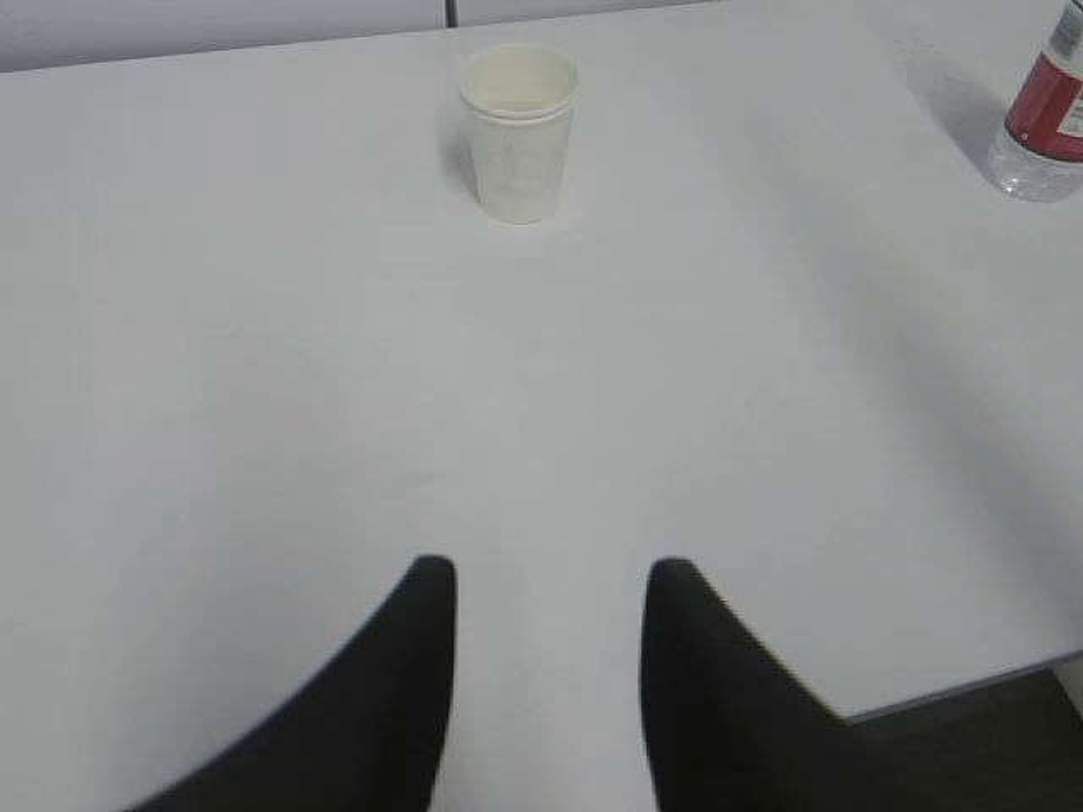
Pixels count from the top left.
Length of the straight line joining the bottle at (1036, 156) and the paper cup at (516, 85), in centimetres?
33 centimetres

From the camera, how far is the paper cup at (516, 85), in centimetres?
51 centimetres

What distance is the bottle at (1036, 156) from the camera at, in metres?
0.52 metres

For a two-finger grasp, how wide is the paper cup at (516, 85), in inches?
2 inches

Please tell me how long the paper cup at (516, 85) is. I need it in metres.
0.10 metres

